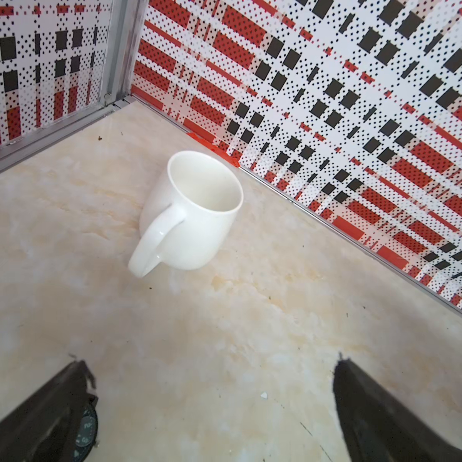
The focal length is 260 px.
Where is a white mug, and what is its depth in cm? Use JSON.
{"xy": [175, 218], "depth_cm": 21.8}
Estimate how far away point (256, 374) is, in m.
0.25
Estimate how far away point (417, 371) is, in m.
0.35
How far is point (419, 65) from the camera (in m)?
0.36
